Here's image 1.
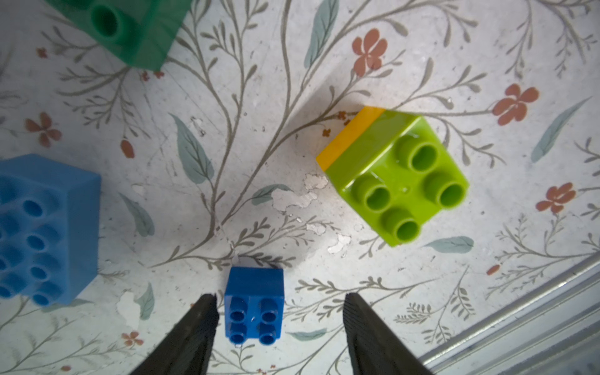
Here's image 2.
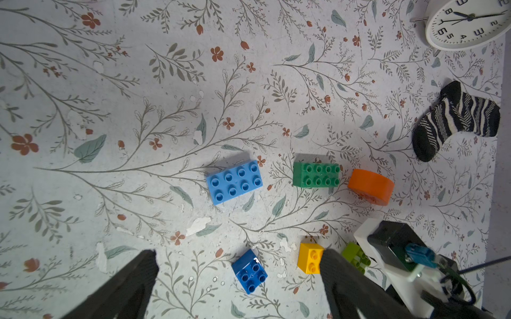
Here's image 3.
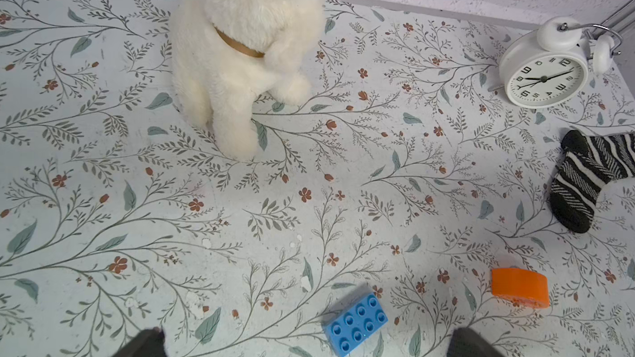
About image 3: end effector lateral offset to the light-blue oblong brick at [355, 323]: right: 0.042 metres
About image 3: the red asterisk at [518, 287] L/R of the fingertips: right
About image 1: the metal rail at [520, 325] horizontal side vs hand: right
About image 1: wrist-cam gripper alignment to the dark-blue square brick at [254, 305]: left: 0.016 metres, then down: 0.011 metres
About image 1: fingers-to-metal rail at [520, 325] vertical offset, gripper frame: down: 0.052 metres
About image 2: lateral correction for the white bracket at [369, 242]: right: 0.133 metres
